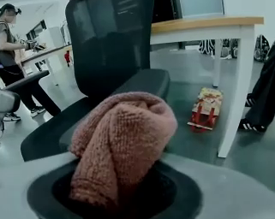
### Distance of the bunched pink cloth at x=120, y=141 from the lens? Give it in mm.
Roughly 81 millimetres.

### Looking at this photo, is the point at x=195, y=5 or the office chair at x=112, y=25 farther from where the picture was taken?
The point at x=195, y=5.

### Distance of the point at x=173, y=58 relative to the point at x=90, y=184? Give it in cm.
Roughly 259.9 centimetres.

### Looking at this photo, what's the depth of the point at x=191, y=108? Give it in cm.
Roughly 117.0 centimetres.

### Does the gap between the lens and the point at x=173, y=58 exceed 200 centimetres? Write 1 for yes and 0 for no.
1

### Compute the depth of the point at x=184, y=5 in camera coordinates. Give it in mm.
Roughly 2143 millimetres.

